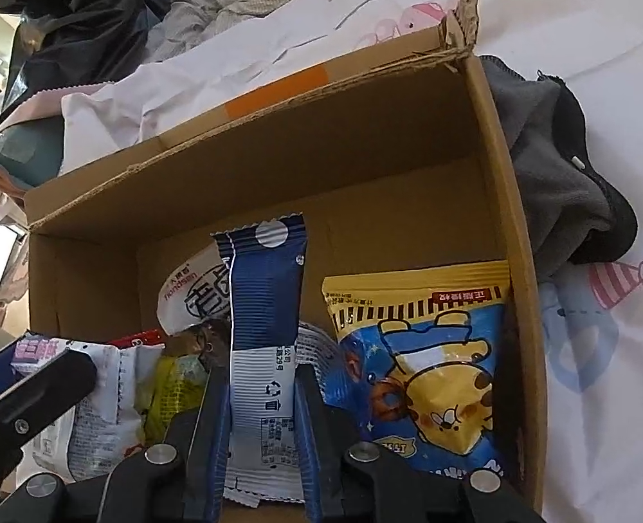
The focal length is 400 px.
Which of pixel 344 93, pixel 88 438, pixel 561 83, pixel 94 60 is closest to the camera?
pixel 344 93

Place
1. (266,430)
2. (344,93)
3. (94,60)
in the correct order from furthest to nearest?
(94,60), (344,93), (266,430)

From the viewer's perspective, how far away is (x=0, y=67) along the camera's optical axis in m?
2.07

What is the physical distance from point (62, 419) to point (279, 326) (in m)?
0.16

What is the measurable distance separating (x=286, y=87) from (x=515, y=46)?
228 mm

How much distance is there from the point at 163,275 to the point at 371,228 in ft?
0.55

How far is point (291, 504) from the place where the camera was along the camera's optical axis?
0.588 ft

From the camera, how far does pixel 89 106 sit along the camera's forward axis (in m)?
0.49

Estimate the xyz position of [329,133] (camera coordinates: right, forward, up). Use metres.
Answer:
(0.005, 0.166, 0.055)

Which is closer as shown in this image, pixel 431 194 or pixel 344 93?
pixel 344 93

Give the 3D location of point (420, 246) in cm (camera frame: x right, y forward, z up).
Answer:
(5.5, 21.6, 0.8)

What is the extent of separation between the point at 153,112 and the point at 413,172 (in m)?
0.44

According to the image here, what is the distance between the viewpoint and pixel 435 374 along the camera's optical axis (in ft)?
0.41

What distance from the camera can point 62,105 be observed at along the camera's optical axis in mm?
473

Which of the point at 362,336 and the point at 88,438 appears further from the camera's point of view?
the point at 88,438

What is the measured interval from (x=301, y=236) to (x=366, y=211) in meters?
0.11

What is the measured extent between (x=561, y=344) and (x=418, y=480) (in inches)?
6.90

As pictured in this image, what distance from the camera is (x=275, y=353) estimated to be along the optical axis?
11.4 centimetres

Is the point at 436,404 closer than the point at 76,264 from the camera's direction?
Yes

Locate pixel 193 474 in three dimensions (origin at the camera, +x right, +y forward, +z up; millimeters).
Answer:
(-25, 71, -44)

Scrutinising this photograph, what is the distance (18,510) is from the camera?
4.5 cm

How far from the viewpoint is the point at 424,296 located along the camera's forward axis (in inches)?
5.79

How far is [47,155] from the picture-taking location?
484 millimetres
